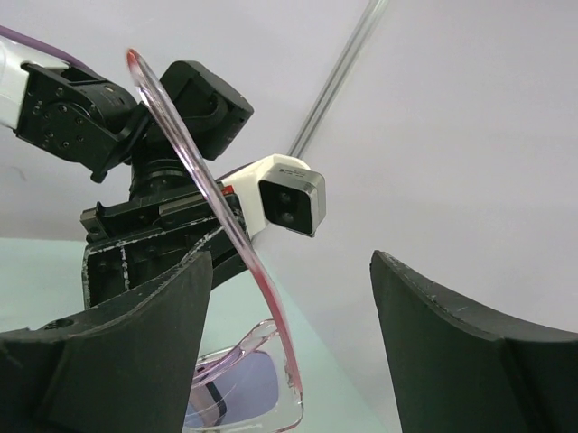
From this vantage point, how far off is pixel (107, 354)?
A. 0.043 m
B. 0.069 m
B
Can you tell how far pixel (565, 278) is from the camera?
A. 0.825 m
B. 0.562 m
B
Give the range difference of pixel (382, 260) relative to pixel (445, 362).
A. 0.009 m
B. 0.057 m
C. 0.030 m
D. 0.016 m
B
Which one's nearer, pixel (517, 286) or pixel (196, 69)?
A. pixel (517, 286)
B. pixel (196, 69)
B
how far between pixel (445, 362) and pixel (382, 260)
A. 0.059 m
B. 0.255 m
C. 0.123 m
A
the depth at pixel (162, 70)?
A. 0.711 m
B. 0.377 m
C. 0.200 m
A
